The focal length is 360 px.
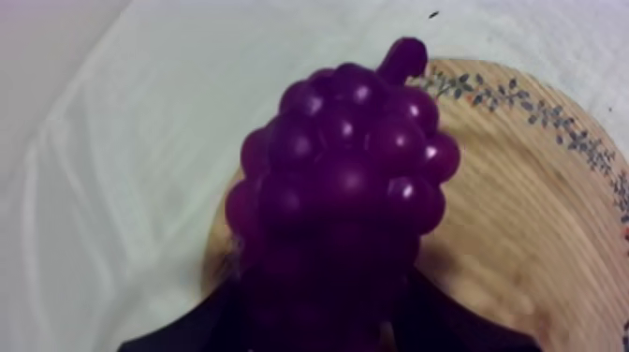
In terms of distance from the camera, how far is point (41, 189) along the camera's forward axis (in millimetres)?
331

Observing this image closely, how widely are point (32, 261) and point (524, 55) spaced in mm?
528

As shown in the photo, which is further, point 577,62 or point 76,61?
point 76,61

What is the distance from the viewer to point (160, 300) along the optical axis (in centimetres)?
27.0

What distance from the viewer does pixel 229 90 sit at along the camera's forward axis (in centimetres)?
28.5

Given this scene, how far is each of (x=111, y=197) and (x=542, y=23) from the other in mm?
399

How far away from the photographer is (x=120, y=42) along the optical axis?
0.325 m

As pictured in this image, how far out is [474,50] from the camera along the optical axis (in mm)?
239

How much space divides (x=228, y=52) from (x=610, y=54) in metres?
0.323

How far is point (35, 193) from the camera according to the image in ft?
1.095

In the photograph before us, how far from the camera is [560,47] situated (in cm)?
21.7

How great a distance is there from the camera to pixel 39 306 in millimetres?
307

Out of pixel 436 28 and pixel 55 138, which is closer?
pixel 436 28

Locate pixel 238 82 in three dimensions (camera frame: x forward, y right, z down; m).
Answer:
(0.285, -0.062, -0.079)

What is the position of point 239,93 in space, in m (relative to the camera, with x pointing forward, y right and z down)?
(0.283, -0.060, -0.069)

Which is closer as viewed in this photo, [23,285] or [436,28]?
[436,28]

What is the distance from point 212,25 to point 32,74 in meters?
0.229

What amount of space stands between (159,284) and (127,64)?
219 mm

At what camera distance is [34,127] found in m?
0.328

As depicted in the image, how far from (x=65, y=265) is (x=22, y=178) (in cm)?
13.2

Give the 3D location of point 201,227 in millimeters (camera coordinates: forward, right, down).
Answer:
(272, -87, 37)
